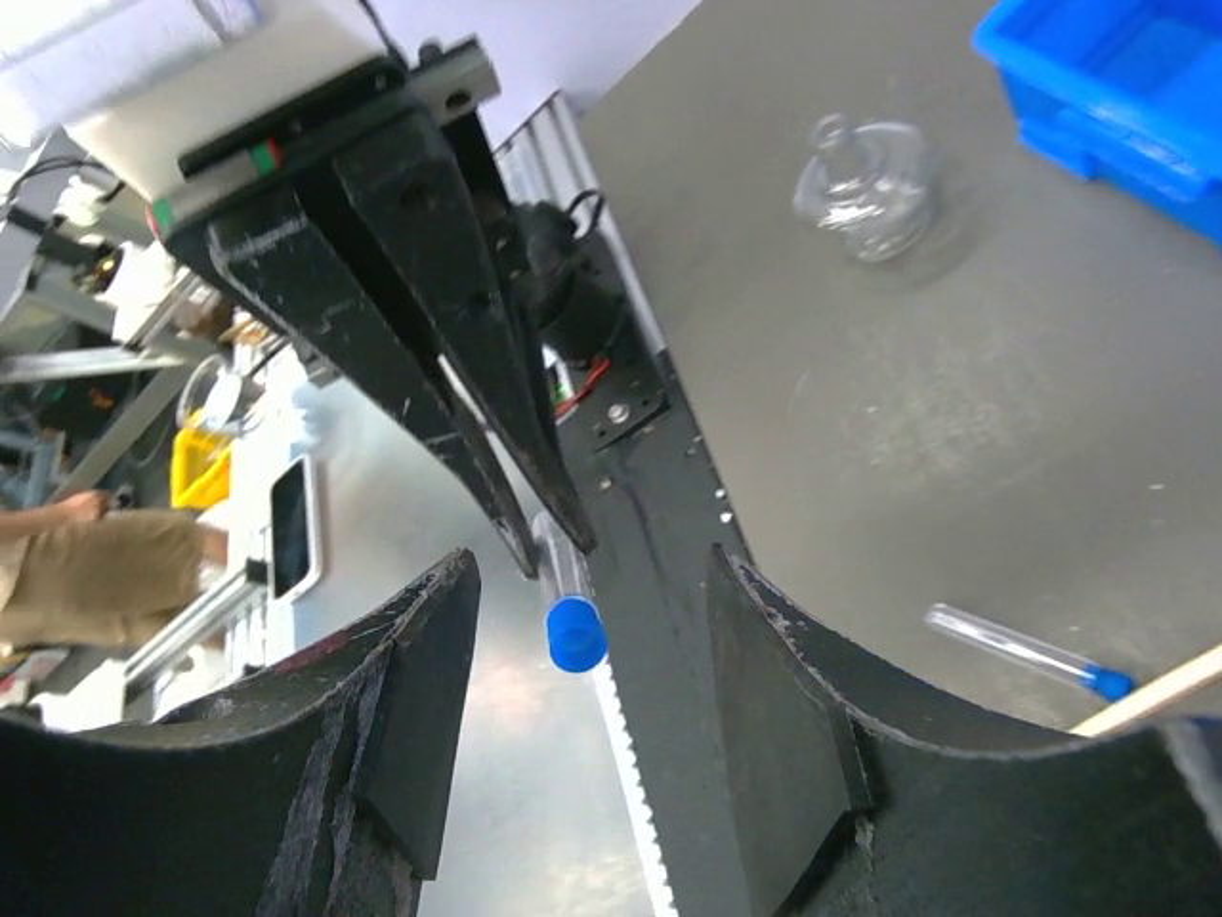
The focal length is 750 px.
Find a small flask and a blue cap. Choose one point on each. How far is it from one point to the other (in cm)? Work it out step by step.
Small flask: at (867, 180), depth ≈ 41.6 cm
Blue cap: at (575, 629), depth ≈ 16.8 cm
Offset across the image ≈ 24.8 cm
Depth offset = 41.6 - 16.8 = 24.8 cm
Straight-line distance = √(offset across the image² + depth offset²) = √(24.8² + 24.8²) = 35.1 cm
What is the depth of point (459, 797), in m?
0.534
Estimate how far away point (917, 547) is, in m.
0.391
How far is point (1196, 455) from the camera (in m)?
0.327
